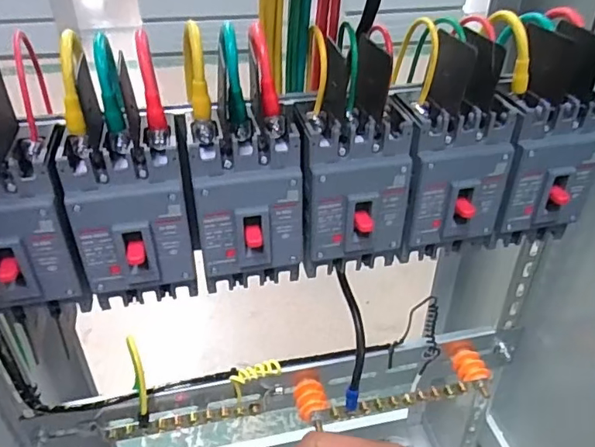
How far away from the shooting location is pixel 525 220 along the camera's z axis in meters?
0.432

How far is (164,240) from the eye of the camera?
366 mm

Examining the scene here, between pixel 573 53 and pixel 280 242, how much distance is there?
0.254 m

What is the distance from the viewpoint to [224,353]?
1157 millimetres

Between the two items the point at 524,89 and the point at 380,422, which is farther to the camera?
the point at 380,422

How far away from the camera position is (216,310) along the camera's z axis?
4.126ft

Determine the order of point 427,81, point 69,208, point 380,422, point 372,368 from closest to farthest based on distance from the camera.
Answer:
point 69,208 < point 427,81 < point 372,368 < point 380,422

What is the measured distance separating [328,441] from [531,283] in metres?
0.388

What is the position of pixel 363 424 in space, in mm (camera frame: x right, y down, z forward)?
(123, 372, 970)

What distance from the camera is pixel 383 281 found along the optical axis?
1370 mm

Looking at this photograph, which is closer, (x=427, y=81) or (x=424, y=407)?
(x=427, y=81)

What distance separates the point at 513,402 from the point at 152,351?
79.3 cm

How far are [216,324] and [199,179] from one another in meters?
0.915

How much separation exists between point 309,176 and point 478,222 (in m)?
0.154

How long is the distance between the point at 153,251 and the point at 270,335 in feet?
2.836

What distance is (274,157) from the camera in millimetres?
363

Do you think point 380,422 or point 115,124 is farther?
point 380,422

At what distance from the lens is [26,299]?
36.7cm

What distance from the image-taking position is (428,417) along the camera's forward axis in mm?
979

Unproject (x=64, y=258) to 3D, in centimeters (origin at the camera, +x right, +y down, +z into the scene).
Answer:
(-16.0, 2.4, 36.0)

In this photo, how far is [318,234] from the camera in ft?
1.293

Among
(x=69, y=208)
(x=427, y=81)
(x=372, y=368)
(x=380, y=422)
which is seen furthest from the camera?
(x=380, y=422)

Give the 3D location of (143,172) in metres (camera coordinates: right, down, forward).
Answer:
(-0.103, -0.034, 0.349)
